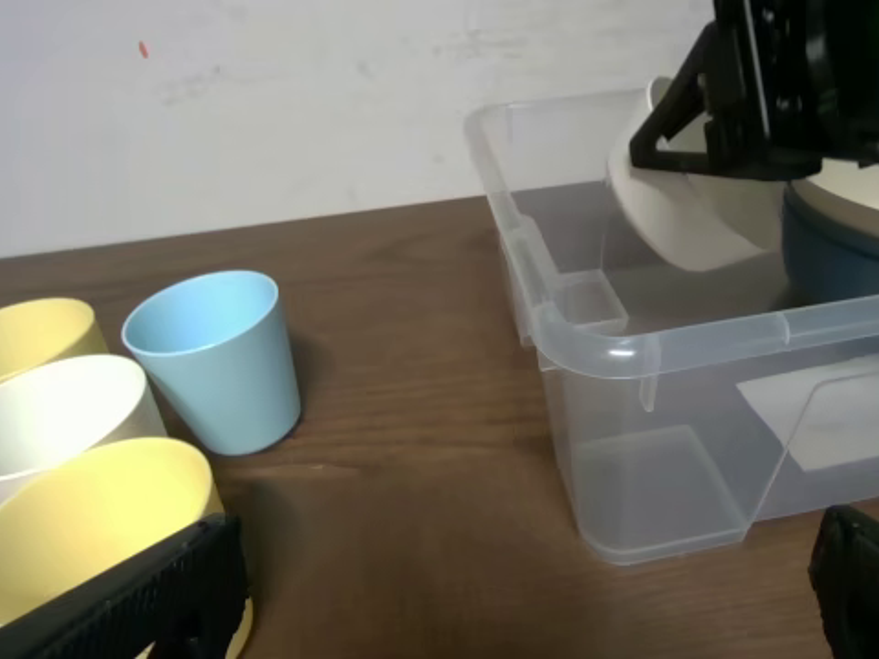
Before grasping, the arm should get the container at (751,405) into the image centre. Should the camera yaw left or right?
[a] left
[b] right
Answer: b
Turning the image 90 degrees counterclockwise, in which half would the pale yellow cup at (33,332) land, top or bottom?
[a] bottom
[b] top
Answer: a
